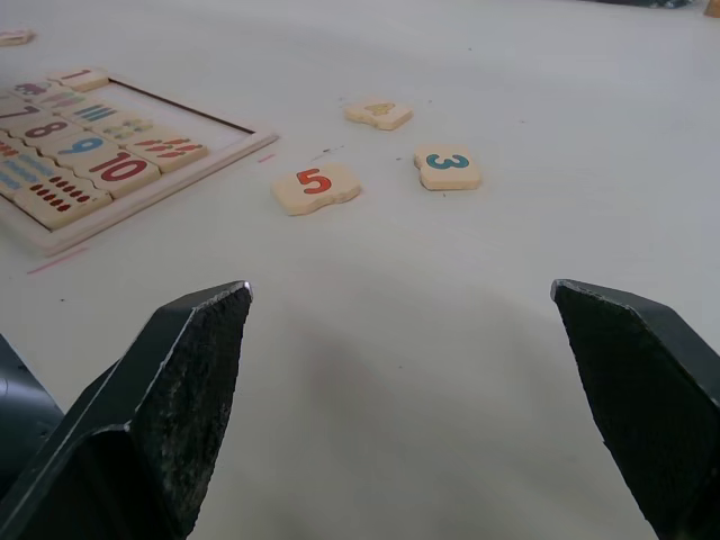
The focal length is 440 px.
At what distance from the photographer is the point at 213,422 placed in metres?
0.077

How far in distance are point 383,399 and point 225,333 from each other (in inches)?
2.19

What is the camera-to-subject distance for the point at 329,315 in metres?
0.146

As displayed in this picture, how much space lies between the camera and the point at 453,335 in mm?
138

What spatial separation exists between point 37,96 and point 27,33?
19.3 centimetres

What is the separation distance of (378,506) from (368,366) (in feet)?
0.130

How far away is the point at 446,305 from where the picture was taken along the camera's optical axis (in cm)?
14.8

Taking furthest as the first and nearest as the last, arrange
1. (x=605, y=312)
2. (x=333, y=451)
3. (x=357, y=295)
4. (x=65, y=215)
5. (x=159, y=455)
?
(x=65, y=215)
(x=357, y=295)
(x=333, y=451)
(x=605, y=312)
(x=159, y=455)

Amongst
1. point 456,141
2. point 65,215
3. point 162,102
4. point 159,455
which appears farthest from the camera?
point 162,102

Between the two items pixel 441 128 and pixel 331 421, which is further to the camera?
pixel 441 128

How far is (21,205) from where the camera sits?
0.189 meters

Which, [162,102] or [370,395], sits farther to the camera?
[162,102]

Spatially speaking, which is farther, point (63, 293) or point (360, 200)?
point (360, 200)

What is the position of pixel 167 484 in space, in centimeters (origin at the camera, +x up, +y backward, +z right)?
(-3.0, -6.1, -2.7)

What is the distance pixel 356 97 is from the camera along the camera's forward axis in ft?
0.939

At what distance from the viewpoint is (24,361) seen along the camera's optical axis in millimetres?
134

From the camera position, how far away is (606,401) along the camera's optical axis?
8.0 cm

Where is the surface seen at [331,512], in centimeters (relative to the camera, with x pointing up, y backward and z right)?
(-5.6, -10.0, -0.6)

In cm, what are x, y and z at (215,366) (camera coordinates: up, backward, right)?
(-1.8, -7.9, -2.6)

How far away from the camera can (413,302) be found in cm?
15.0

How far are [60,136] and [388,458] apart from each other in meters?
0.244

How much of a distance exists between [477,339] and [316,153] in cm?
13.9

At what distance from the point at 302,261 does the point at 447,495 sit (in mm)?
96
